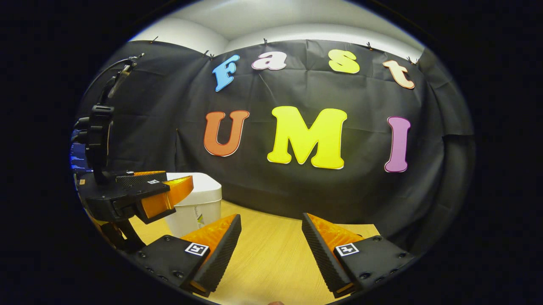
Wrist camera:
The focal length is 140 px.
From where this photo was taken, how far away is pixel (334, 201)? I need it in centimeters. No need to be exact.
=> 57 cm from the camera.
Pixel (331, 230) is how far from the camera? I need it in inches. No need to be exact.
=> 4 in.
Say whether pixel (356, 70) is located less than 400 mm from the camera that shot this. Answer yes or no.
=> No
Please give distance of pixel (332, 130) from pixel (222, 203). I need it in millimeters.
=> It's about 796 mm.
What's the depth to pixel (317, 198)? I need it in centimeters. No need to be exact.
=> About 60 cm from the camera.
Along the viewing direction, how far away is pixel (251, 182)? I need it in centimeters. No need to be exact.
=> 70 cm, roughly.
